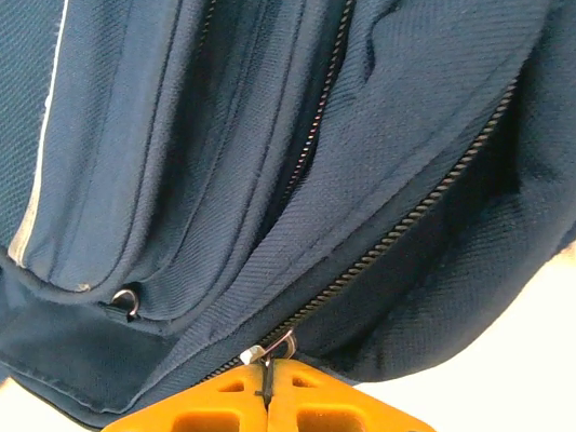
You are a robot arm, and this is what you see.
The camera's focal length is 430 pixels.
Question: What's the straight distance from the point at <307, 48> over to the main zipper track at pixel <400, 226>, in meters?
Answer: 0.039 meters

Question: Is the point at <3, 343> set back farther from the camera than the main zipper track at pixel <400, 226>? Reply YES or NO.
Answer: YES

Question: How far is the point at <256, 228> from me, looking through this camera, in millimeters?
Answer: 98 millimeters

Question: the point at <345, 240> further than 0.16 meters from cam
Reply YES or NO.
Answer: NO

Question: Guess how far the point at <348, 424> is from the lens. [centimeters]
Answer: 7.0 centimeters

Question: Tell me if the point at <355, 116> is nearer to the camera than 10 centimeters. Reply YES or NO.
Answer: YES

